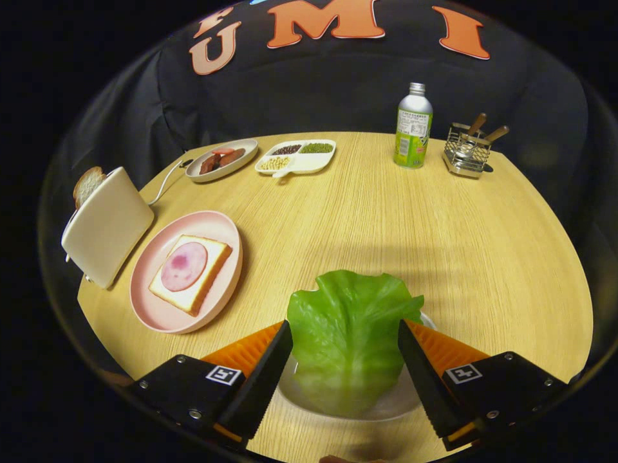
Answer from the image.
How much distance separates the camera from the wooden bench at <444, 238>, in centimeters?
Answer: Roughly 23.0 cm
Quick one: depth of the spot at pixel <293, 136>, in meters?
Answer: Roughly 0.575 m
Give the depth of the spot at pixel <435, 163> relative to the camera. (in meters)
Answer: Roughly 0.349 m
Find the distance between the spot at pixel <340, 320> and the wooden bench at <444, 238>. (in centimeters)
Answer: Roughly 19.3 cm
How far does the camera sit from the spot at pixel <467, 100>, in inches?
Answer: Roughly 13.7 in
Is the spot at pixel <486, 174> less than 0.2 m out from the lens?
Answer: No
